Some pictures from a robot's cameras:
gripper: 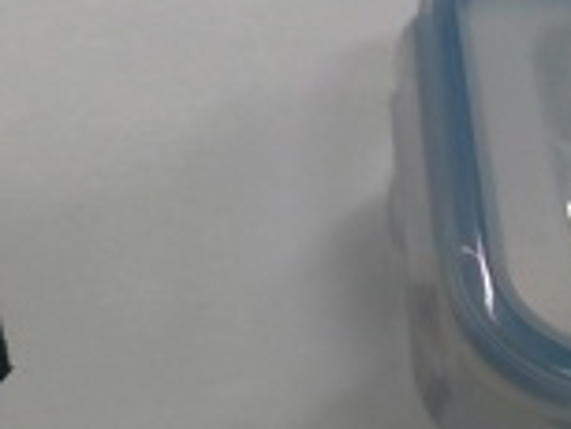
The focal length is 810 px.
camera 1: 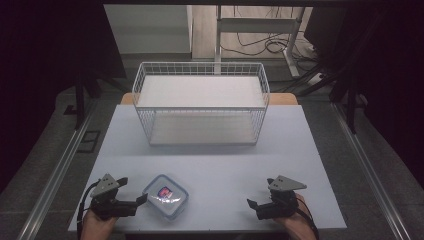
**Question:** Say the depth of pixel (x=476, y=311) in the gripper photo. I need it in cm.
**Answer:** roughly 11.1 cm

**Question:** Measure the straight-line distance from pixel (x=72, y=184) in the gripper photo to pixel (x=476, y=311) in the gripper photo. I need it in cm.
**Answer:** roughly 9.6 cm

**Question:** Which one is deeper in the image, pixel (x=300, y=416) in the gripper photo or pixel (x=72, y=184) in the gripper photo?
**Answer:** pixel (x=72, y=184) in the gripper photo

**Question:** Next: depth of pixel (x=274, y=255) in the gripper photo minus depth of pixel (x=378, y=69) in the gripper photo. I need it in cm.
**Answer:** roughly -3.6 cm

